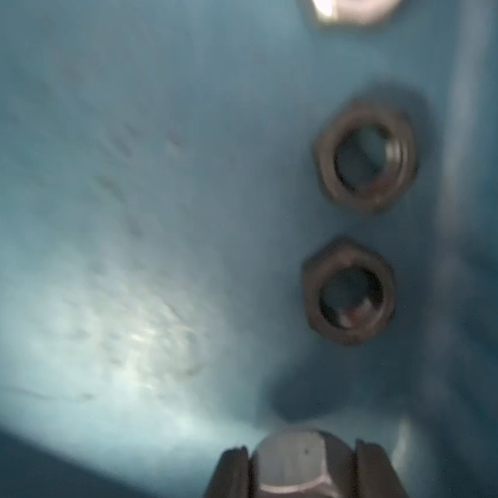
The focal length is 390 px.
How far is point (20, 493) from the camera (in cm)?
11.0
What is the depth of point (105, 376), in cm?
10.5
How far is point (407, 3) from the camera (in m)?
0.090
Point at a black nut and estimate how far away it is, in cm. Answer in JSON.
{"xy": [347, 277], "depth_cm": 10.1}
